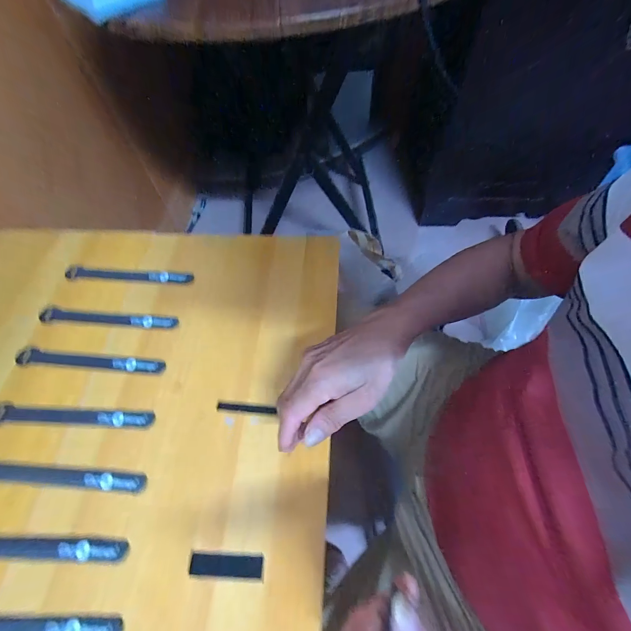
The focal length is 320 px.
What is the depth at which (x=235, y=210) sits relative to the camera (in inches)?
48.82

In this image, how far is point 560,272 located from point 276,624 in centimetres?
46.2

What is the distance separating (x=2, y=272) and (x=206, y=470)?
0.495m

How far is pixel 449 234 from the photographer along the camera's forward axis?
1.185m

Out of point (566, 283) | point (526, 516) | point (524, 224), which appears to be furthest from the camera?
point (524, 224)

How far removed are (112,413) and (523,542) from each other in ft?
1.414

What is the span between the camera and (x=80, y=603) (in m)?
0.289

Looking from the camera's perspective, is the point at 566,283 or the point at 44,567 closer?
the point at 44,567

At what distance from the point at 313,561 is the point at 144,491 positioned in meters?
0.184

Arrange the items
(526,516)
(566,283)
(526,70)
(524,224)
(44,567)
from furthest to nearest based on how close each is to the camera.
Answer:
(524,224)
(526,70)
(566,283)
(44,567)
(526,516)

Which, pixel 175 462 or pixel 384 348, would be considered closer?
pixel 384 348

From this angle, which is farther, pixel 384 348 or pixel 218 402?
pixel 218 402

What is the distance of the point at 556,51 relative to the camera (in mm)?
719

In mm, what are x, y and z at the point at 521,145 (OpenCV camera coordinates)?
(600, -493, 929)

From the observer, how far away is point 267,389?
37.6 centimetres

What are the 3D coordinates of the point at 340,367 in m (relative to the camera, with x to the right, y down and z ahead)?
(0.021, 0.043, 0.264)

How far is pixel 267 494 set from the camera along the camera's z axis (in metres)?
0.319

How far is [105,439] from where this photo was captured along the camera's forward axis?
35.7cm

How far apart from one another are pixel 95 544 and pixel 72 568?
25 millimetres

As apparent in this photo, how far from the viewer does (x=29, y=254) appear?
0.528 meters

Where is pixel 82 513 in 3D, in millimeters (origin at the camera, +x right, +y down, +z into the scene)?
(-235, 200, 324)

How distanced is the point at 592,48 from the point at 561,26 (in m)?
0.129

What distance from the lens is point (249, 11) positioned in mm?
697
